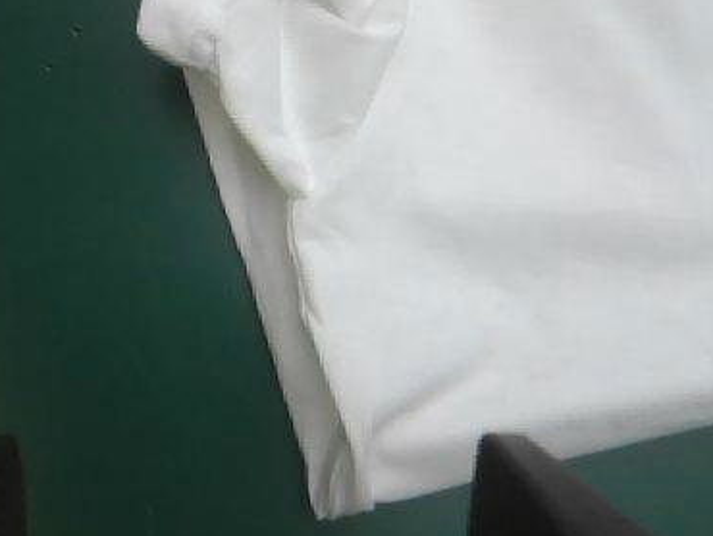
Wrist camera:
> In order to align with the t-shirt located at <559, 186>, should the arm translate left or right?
right
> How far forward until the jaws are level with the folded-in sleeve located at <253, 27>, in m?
0.158 m
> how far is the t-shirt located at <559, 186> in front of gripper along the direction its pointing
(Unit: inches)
6.7 in
